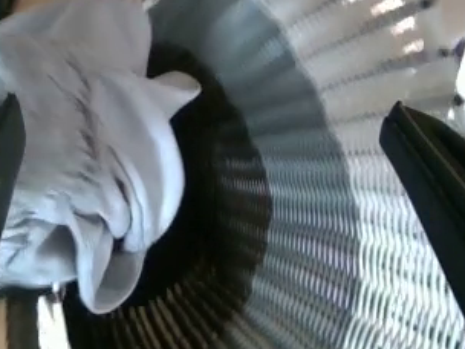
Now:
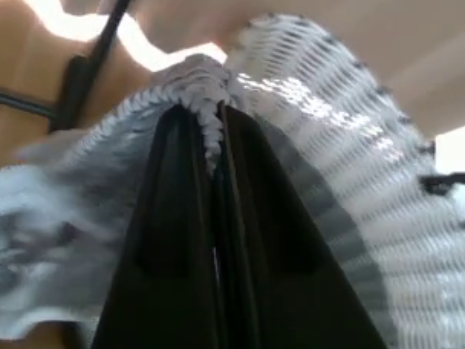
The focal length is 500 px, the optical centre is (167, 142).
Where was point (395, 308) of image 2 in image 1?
[363, 260]
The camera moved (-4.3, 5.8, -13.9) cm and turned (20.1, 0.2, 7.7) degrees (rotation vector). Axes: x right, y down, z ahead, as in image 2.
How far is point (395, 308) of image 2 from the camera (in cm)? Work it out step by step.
Same point in image 1: (363, 260)
Lens distortion: small
Corrected for the turn = (363, 260) rotated by (-20.1, -0.2, -7.7) degrees = (420, 436)
Parallax in y = 436 − 308 = 128 px
Pixels from centre = 436 − 142 = 294 px
Depth = (focal length × move down − pixels from centre × move ahead) / parallax = (500 × 5.8 − 294 × (-13.9)) / 128 = (2900 − (-4086.6)) / 128 = 6986.6 / 128 = 54.6 cm
